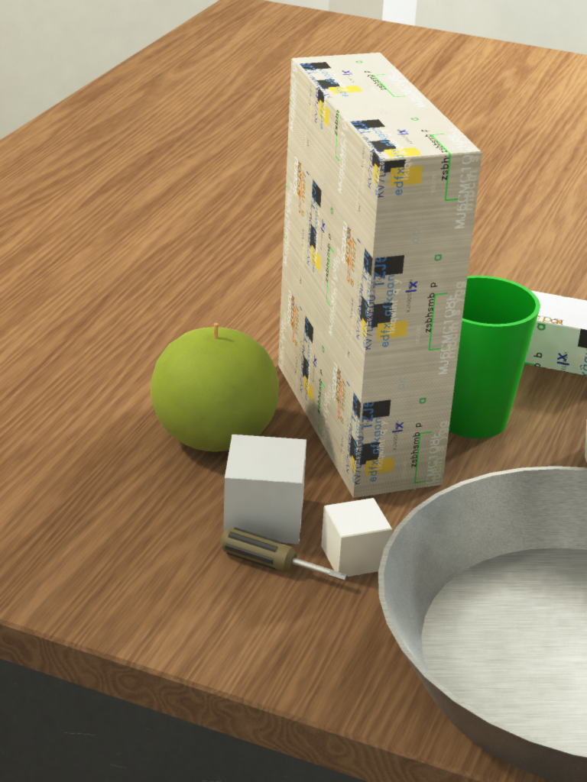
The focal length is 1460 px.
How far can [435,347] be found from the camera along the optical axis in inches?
34.35

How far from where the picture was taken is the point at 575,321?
1.045 m

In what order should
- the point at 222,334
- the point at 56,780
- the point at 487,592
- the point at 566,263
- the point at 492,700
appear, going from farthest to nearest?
the point at 56,780 > the point at 566,263 > the point at 222,334 > the point at 487,592 > the point at 492,700

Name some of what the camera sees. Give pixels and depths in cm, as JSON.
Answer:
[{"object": "screwdriver", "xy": [267, 552], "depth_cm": 84.7}, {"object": "cup", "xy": [491, 354], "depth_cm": 93.6}]

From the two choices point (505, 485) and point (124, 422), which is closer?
point (505, 485)

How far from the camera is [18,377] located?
1.020 metres

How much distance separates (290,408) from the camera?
1.001 meters

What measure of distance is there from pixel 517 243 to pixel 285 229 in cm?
31.6

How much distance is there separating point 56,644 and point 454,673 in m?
0.216

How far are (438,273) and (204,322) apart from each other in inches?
11.61

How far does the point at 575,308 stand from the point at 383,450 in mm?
239

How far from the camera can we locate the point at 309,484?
927 mm

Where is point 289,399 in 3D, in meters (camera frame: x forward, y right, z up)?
(1.011, -0.003, -0.006)

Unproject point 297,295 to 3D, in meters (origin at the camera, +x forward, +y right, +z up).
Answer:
(0.978, 0.003, 0.064)

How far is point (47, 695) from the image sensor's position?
1.874m

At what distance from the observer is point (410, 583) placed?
81.3 centimetres

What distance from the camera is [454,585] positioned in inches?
33.17

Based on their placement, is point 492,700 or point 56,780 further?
point 56,780
